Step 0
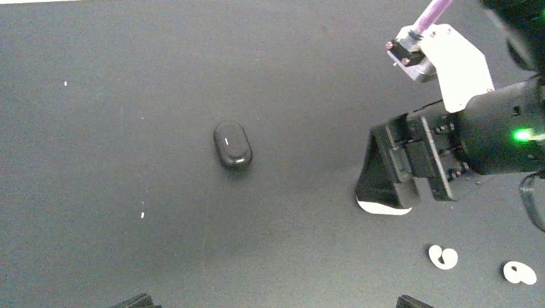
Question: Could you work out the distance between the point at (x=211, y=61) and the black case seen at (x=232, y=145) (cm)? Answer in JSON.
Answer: {"value_cm": 17.2}

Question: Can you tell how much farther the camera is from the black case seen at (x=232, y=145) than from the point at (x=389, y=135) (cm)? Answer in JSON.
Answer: {"value_cm": 12.8}

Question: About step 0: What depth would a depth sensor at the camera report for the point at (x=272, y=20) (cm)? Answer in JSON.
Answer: {"value_cm": 49.5}

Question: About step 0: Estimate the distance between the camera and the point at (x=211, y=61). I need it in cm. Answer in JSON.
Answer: {"value_cm": 42.7}

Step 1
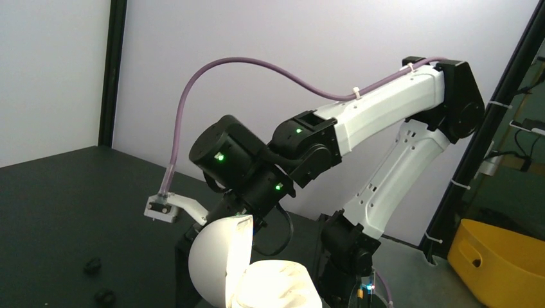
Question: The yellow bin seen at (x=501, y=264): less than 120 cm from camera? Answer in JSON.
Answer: {"value": true}

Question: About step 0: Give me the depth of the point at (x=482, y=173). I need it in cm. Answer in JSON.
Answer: {"value_cm": 18.7}

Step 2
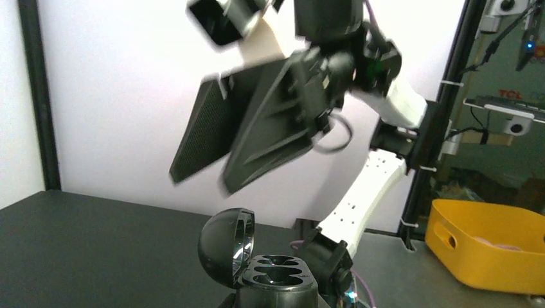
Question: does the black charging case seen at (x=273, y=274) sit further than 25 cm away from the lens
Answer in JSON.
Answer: {"value": false}

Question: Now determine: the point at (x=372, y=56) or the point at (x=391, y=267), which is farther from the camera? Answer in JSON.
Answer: {"value": "point at (x=391, y=267)"}

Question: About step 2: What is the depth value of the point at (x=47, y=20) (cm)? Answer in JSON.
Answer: {"value_cm": 68.6}

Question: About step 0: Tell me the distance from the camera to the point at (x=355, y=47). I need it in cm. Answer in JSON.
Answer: {"value_cm": 48.1}

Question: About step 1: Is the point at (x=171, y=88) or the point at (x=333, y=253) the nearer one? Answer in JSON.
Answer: {"value": "point at (x=333, y=253)"}

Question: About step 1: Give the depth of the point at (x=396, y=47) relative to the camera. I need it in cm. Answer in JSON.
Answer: {"value_cm": 67.5}

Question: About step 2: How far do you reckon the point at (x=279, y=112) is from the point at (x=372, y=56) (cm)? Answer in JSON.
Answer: {"value_cm": 15.8}

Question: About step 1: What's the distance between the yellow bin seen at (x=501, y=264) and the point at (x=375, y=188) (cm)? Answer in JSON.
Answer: {"value_cm": 36.9}

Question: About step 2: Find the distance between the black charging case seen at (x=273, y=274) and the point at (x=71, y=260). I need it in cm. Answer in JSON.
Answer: {"value_cm": 61.2}

